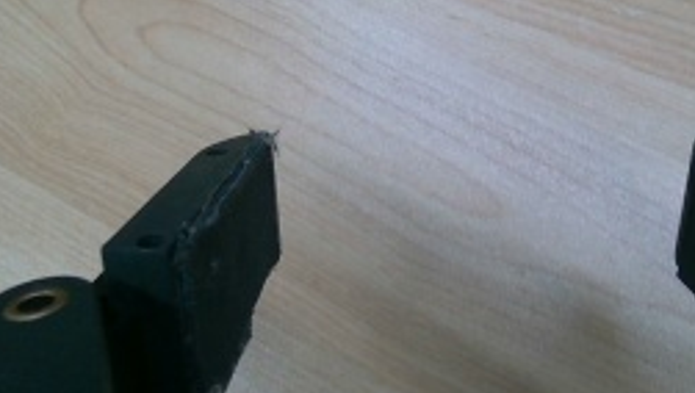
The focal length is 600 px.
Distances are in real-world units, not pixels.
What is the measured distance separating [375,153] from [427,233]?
23mm

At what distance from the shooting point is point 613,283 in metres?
0.12

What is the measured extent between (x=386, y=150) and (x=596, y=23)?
62 millimetres

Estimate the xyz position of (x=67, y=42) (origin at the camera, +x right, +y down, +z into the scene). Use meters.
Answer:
(-0.072, -0.040, 0.165)

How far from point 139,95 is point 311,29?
0.149 feet

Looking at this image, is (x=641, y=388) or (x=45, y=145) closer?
(x=641, y=388)

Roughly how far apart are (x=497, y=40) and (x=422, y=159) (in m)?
0.04

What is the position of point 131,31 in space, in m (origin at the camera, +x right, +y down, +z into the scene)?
(-0.056, -0.043, 0.163)

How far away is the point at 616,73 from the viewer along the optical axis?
136mm

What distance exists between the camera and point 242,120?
0.485 ft

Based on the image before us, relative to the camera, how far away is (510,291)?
12.3cm

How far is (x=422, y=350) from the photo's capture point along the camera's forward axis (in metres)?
0.12

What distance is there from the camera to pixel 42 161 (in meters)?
0.15

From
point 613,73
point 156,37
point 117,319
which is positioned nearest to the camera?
point 117,319

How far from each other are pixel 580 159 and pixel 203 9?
0.10 meters

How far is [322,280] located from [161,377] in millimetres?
60

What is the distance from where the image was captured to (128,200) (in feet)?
0.48

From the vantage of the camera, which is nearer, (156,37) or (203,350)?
(203,350)

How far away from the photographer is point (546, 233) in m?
0.12

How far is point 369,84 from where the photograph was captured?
0.15 m

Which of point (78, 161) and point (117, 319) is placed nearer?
point (117, 319)

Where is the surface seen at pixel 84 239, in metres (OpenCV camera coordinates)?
(-0.058, 0.009, 0.144)

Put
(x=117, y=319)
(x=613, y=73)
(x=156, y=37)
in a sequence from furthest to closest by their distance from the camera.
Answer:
(x=156, y=37), (x=613, y=73), (x=117, y=319)
